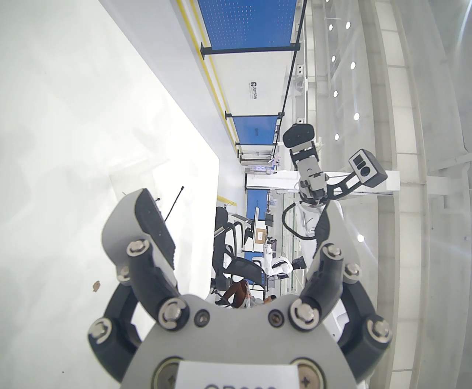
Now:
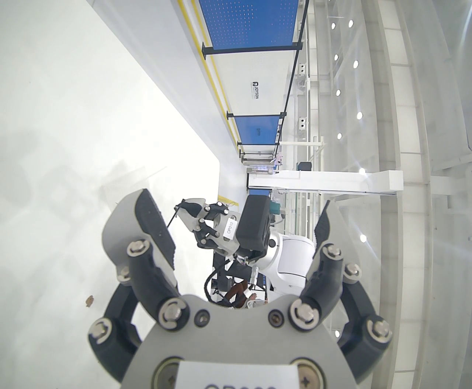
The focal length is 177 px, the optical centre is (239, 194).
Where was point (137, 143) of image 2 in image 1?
[141, 136]
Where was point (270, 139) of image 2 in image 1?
[268, 139]
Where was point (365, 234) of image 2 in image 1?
[363, 234]
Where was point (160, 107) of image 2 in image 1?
[163, 102]
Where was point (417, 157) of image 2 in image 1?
[413, 157]
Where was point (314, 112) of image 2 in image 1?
[312, 112]
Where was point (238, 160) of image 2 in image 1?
[236, 160]
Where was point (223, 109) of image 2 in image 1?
[222, 109]
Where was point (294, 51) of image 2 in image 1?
[292, 52]
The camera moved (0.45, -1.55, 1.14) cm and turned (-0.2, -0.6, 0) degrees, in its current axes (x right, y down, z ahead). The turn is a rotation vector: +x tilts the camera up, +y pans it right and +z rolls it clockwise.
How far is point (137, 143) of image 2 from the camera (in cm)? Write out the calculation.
In image 1: (141, 136)
Lens distortion: small
Corrected for the turn = (141, 136) rotated by (0.2, 0.6, 0) degrees = (143, 136)
Shift in y = 136 - 143 = -7 px, too small to triangulate
Estimated depth ≈ 28.1 cm
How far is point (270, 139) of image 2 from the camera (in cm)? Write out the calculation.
In image 1: (268, 139)
Lens distortion: small
Corrected for the turn = (268, 139) rotated by (0.2, 0.6, 0) degrees = (270, 138)
Shift in y = 138 - 139 = -1 px, too small to triangulate
Estimated depth ≈ 406.4 cm
